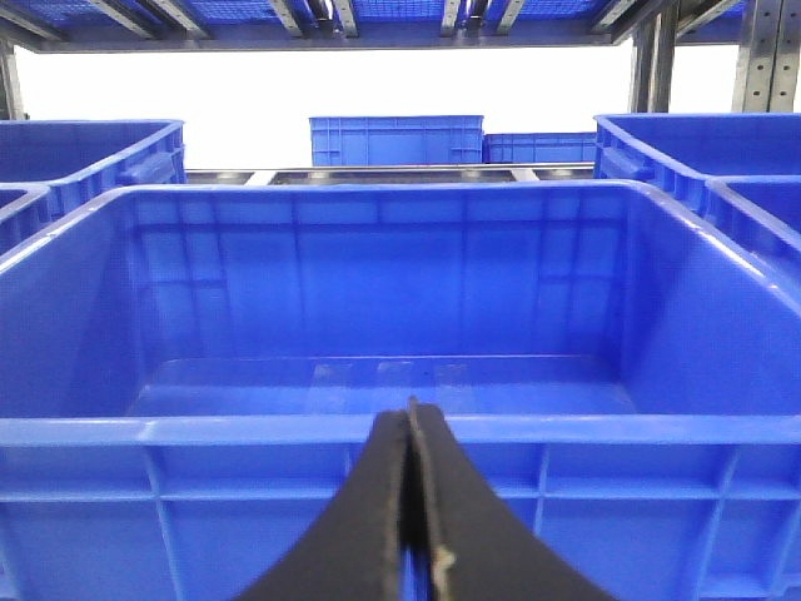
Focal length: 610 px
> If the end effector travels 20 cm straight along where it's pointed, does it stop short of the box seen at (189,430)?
no
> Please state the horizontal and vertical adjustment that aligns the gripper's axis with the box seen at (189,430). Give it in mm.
The in-plane displacement from the gripper axis to the box seen at (189,430) amounts to 73 mm left and 48 mm down.
